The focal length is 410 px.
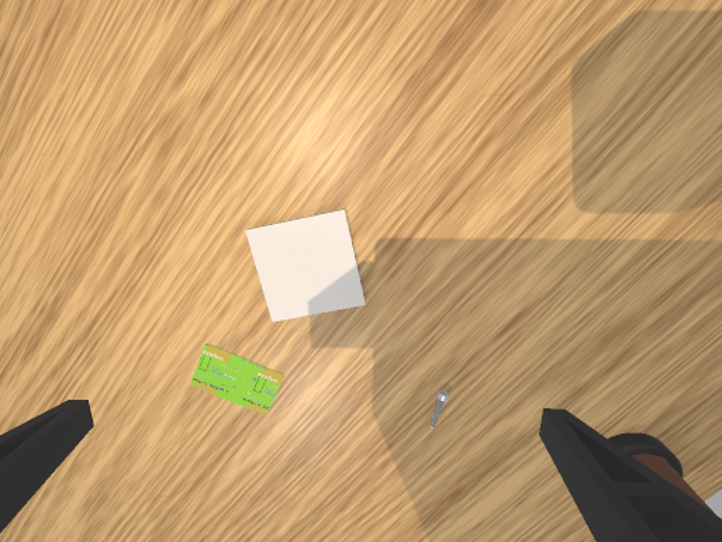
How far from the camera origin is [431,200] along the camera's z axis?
1.199 feet

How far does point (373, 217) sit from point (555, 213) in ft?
0.523

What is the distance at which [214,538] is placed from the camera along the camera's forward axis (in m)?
0.491

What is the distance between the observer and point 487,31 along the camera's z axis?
325 millimetres

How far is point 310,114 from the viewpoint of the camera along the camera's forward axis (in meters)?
0.346

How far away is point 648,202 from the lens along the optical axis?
1.187 ft

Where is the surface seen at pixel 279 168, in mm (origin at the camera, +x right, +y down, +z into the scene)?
(-72, -91, 360)

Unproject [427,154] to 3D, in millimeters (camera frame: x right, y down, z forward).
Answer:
(56, -101, 354)

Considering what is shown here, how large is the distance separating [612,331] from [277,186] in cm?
34.2

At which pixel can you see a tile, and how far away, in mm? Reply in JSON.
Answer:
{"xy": [307, 265], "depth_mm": 380}

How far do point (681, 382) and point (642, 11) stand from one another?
336mm

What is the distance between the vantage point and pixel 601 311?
39.3 centimetres

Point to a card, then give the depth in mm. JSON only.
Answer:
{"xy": [237, 379], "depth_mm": 424}

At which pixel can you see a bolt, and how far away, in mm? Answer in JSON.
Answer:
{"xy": [442, 399], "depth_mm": 413}

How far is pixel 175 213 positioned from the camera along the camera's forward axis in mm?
374

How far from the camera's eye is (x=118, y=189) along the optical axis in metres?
0.368
